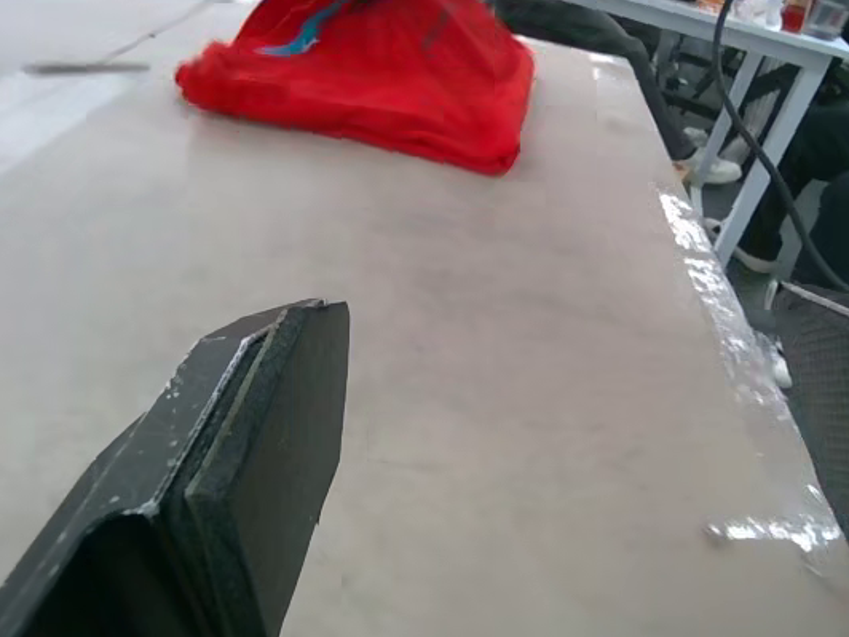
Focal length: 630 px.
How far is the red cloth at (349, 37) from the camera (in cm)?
43.2
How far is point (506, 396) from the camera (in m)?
0.232
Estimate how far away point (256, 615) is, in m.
0.061
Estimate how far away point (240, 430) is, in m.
0.060
